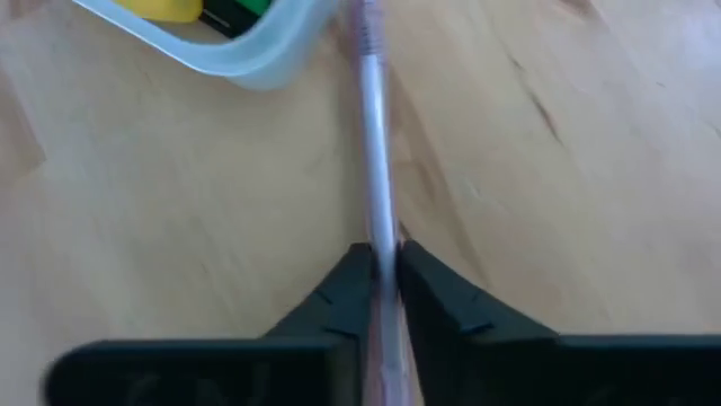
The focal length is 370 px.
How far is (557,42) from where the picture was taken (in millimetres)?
81

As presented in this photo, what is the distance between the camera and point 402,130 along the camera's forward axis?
81 mm

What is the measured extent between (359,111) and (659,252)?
7.4cm

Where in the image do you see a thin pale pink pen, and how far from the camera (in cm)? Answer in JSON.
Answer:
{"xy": [372, 113], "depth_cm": 8.1}

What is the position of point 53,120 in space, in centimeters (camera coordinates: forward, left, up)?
(8.0, 6.8, 1.8)

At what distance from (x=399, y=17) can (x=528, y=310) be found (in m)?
0.071

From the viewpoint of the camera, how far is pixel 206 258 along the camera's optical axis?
81 mm

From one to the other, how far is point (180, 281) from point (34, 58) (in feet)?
0.193

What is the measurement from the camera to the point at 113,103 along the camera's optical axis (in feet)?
0.264

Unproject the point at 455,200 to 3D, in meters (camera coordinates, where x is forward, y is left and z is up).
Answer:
(0.081, -0.021, 0.001)

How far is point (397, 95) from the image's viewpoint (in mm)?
81

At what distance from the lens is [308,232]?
0.265ft

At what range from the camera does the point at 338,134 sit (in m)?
0.081

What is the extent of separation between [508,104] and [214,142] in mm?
65

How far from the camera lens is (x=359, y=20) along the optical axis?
0.266 ft
